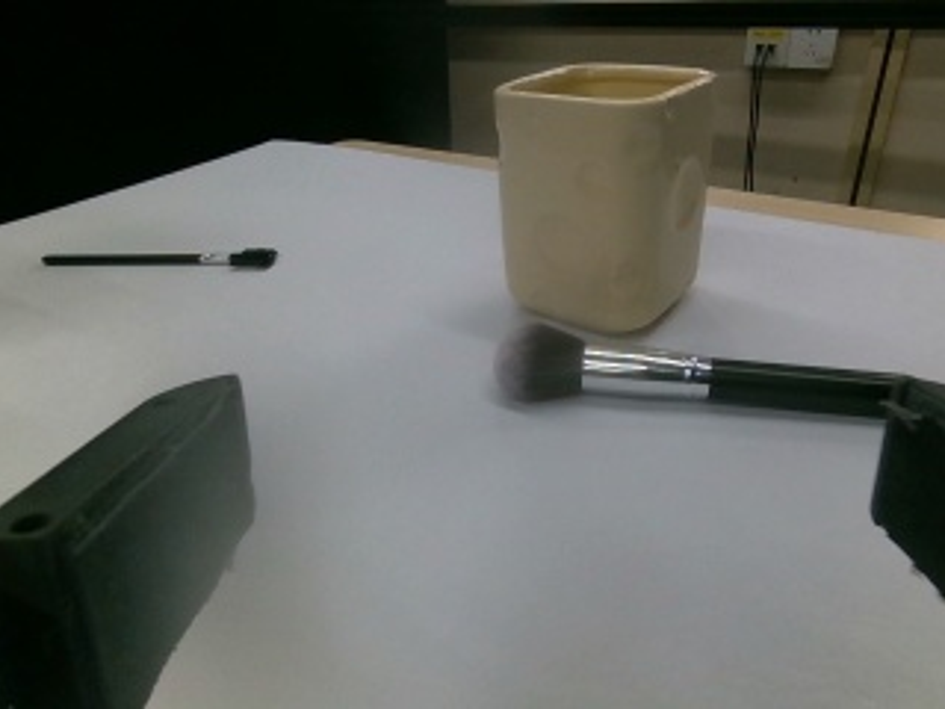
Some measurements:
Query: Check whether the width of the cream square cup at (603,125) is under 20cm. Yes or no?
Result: Yes.
